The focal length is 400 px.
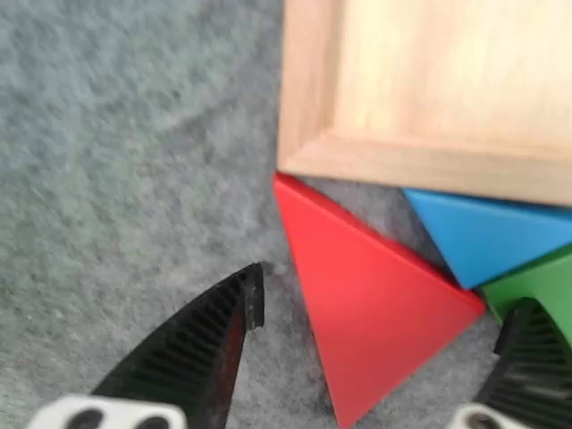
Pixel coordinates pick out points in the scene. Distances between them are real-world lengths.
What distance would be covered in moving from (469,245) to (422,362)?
44mm

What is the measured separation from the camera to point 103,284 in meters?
0.13

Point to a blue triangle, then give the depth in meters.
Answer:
(487, 236), 0.104 meters

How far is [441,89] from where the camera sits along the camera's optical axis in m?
0.09

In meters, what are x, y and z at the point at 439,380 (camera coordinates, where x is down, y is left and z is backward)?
(0.059, -0.055, -0.141)

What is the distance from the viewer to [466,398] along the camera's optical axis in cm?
14.4

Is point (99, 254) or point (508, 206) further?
point (99, 254)

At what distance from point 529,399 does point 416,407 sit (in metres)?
0.08

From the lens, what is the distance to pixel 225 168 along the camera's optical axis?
0.11 meters

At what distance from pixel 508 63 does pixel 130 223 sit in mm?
106

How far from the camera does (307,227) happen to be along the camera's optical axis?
0.11 m

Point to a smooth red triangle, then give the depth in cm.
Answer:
(366, 305), 11.9 cm

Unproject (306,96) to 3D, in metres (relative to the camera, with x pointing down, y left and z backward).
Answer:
(-0.025, -0.006, -0.091)

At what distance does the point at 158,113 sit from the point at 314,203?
47mm

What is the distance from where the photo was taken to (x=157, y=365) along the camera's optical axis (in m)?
0.09

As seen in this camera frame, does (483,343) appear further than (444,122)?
Yes

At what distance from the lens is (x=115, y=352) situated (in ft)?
0.48

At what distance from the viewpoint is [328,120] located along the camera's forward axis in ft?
0.32
